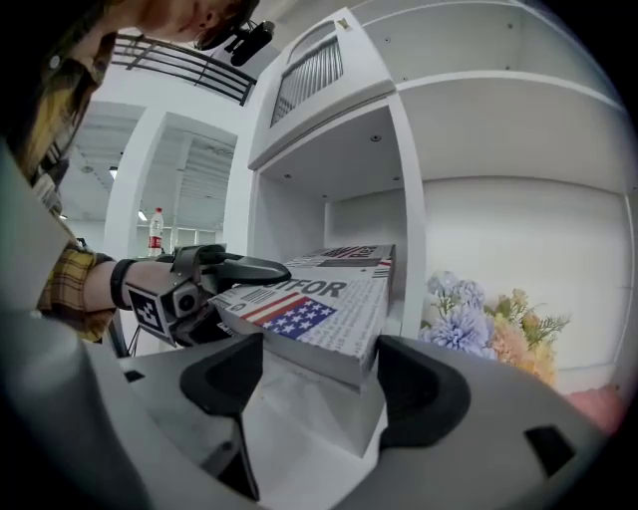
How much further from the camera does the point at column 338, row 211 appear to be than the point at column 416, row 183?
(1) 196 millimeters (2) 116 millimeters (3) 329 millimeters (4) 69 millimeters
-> (3) 329 millimeters
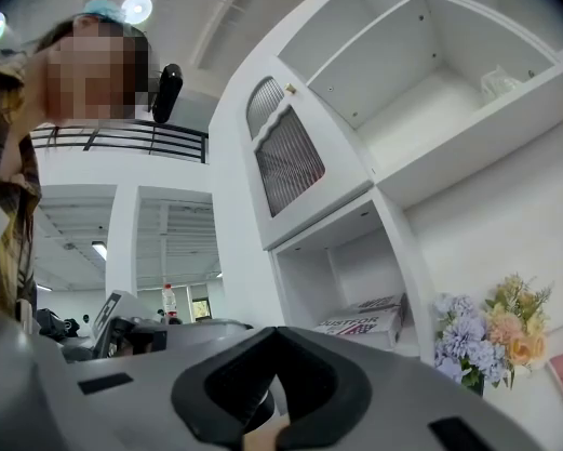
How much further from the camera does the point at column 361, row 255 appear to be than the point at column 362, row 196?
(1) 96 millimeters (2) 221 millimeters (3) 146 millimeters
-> (2) 221 millimeters
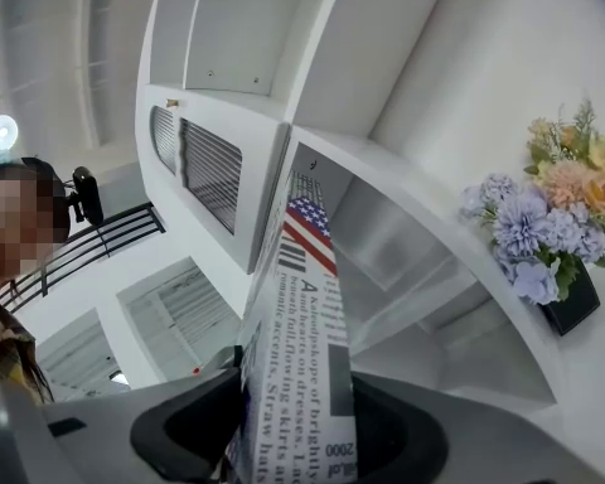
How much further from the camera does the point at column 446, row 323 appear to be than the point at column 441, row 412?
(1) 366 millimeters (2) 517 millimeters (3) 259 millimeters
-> (3) 259 millimeters
